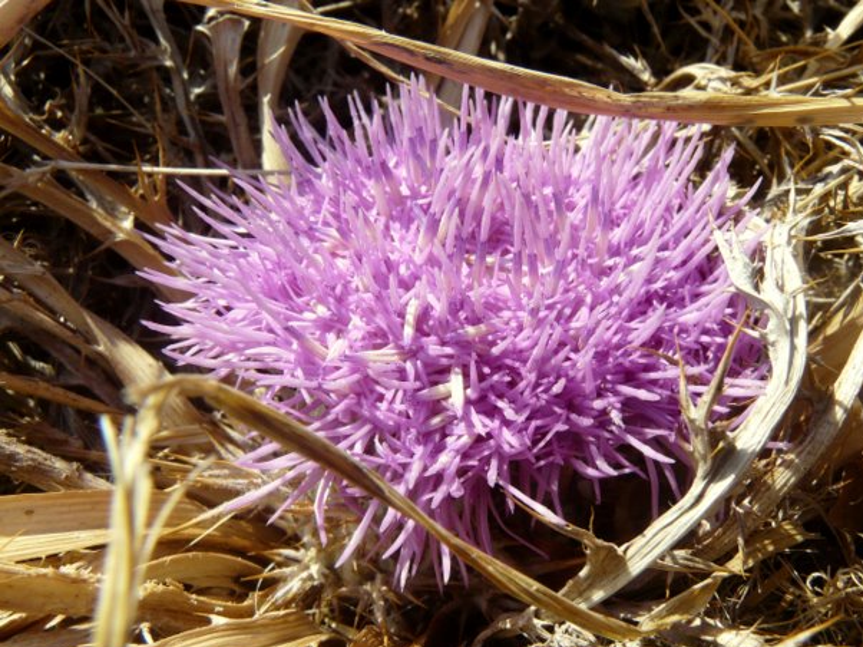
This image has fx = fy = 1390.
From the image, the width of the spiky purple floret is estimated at 6.3 centimetres.
